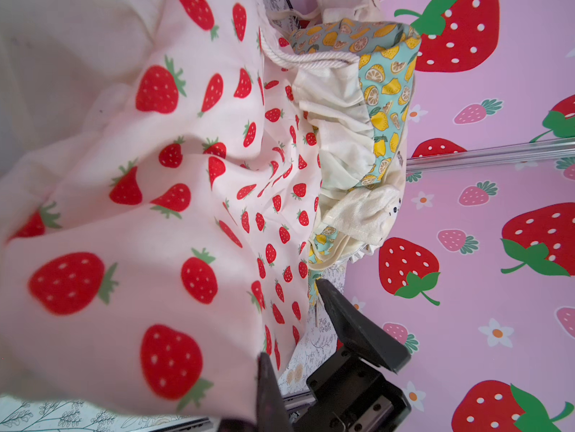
camera depth of the spot at pixel [532, 35] = 21 inches
camera depth of the spot at pixel [464, 123] = 29 inches
camera depth of the spot at pixel [410, 89] = 12 inches
